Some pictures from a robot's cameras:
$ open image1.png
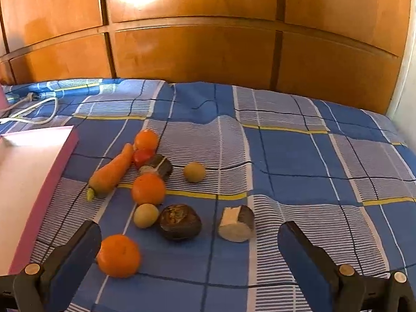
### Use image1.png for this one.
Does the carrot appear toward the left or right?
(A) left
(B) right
(A) left

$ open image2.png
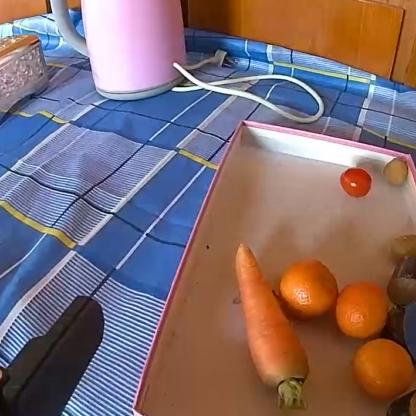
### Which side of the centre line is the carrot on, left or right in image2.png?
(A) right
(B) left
(A) right

